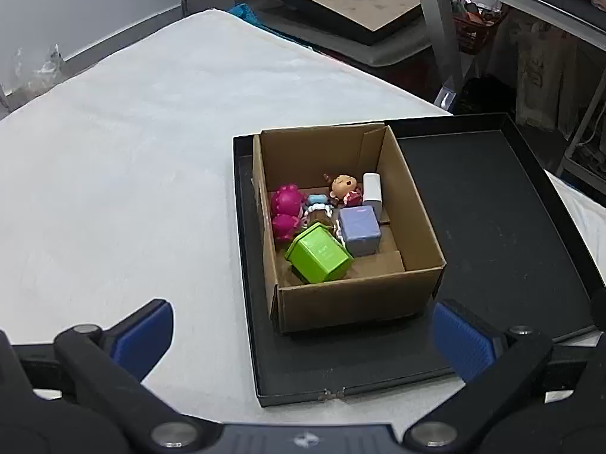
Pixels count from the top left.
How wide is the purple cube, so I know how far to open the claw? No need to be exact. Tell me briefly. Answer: About 4 cm, judging by the image.
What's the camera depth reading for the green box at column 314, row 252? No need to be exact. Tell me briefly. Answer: Around 43 cm.
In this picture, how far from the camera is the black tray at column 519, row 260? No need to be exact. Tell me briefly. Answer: Approximately 49 cm.
